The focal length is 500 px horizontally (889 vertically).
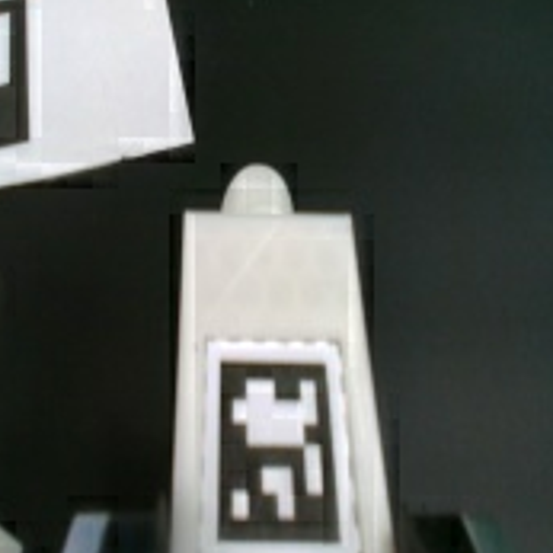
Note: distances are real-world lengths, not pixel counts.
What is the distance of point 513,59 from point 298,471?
0.164 m

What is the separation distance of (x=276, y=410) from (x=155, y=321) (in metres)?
0.065

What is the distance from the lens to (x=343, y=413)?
81 mm

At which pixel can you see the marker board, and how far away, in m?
(17, 46), 0.175 m

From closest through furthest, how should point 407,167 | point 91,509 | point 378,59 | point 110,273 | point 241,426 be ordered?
point 241,426 < point 91,509 < point 110,273 < point 407,167 < point 378,59

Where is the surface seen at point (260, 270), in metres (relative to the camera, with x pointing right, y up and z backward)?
(-0.003, 0.001, -0.091)

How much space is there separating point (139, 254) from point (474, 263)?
10.0 cm

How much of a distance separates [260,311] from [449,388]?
0.231ft

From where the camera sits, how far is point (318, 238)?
3.73 inches

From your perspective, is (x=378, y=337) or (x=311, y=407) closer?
(x=311, y=407)

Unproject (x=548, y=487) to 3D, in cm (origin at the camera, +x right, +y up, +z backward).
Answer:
(6.7, -2.9, -12.8)

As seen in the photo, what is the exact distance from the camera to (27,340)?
12.9 centimetres

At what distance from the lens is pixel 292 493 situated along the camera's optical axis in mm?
75

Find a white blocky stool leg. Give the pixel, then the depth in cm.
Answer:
(279, 381), 8.2 cm

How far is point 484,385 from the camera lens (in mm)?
138

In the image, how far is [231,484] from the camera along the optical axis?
0.075 metres

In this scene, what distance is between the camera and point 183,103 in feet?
0.563

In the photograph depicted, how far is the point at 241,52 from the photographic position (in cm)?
18.6

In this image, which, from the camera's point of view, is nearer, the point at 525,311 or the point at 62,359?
the point at 62,359
